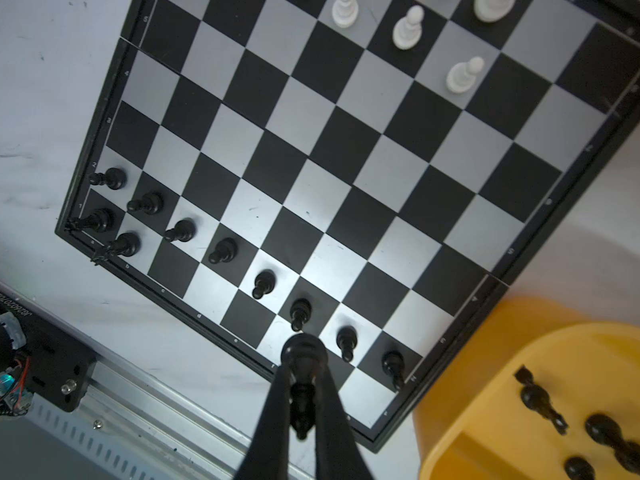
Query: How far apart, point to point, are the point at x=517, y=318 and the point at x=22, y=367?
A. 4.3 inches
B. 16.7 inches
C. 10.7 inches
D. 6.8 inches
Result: B
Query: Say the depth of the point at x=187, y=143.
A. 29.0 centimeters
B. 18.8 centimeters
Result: B
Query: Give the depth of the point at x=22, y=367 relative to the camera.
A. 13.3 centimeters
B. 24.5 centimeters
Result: B
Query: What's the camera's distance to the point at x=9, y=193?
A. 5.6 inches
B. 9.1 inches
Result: B
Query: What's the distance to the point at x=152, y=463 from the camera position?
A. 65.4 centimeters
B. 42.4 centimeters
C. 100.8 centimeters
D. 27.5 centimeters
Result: D
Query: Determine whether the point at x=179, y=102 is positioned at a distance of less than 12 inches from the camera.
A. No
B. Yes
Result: B
